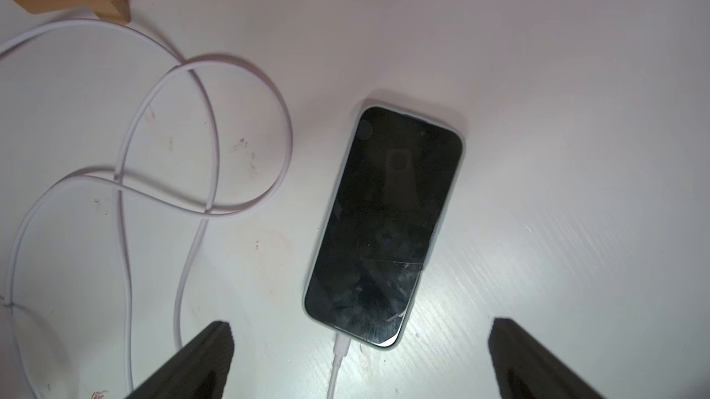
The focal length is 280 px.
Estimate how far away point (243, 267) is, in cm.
21.4
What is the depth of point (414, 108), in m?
0.194
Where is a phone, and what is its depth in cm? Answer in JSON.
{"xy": [404, 151], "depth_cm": 18.5}
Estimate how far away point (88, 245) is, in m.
0.231
